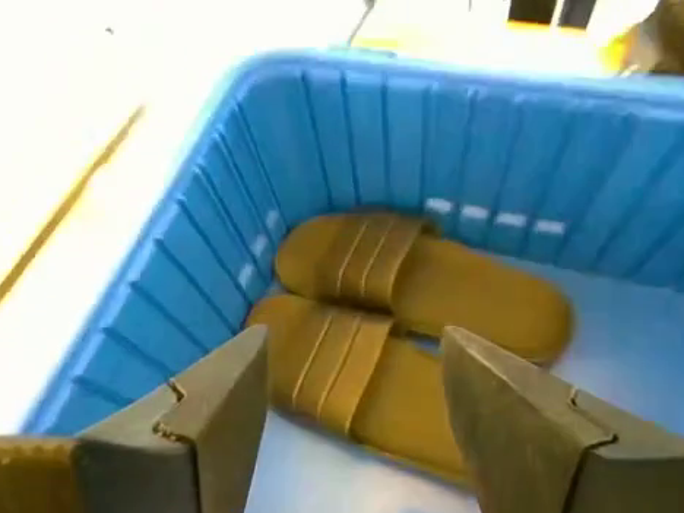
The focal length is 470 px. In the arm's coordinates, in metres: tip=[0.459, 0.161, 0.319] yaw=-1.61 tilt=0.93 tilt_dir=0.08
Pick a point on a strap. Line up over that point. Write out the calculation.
Strap: at (360, 263)
Spot straight below the gripper: (386, 503)
Error right in the picture ≈ -0.005 m
Error up in the picture ≈ 0.170 m
Picture right, in the arm's axes = (cos(yaw), sin(yaw)) = (cos(-1.61), sin(-1.61)) = (-0.039, -0.999)
Picture up, in the arm's axes = (-sin(yaw), cos(yaw)) = (0.999, -0.039)
Move = error right × picture right + error up × picture up = -0.005 × (-0.039, -0.999) + 0.170 × (0.999, -0.039) = (0.170, -0.002) m
Goal = tip + move = (0.459, 0.161) + (0.170, -0.002) = (0.629, 0.159) m
Distance to move = √(0.170² + (-0.002)²) = 0.170 m
Lined up already (within 0.02 m)? 0.170 ≥ 0.02, so no
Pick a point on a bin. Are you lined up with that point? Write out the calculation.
Bin: at (594, 177)
Spot straight below the gripper: (386, 503)
Error right in the picture ≈ 0.159 m
Error up in the picture ≈ 0.179 m
Picture right, in the arm's axes = (cos(yaw), sin(yaw)) = (cos(-1.61), sin(-1.61)) = (-0.039, -0.999)
Picture up, in the arm's axes = (-sin(yaw), cos(yaw)) = (0.999, -0.039)
Move = error right × picture right + error up × picture up = 0.159 × (-0.039, -0.999) + 0.179 × (0.999, -0.039) = (0.173, -0.166) m
Goal = tip + move = (0.459, 0.161) + (0.173, -0.166) = (0.632, -0.005) m
Distance to move = √(0.173² + (-0.166)²) = 0.240 m
Lined up (within 0.02 m)? 0.240 ≥ 0.02, so no
